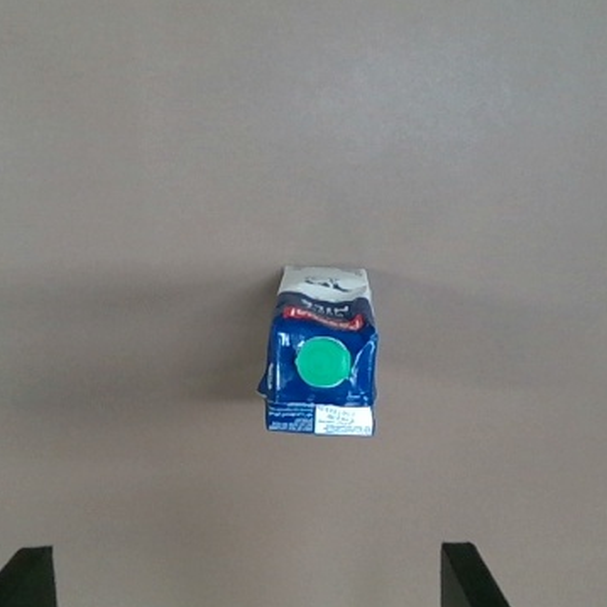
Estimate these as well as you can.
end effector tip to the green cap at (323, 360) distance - 255 mm.
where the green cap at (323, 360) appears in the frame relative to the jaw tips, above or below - Above.
